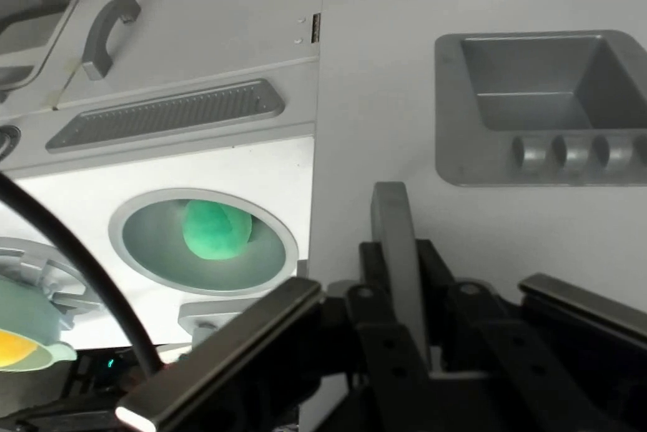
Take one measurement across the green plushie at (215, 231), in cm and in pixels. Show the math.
Actual size ≈ 6.1 cm
Edges: (182, 226), (249, 236)
Size in pixels = √((249 - 182)² + (236 - 226)²) = 68 px
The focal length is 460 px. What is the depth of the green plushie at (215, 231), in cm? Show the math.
Distance from the camera = focal length · actual size / size in pixels = 460 · 6.1 / 68 = 41.3 cm
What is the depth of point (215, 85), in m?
0.364
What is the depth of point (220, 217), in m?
0.403
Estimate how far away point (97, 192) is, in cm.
35.3
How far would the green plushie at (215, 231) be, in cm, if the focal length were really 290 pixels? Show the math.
Distance from the camera = focal length · actual size / size in pixels = 290 · 6.1 / 68 = 26.0 cm
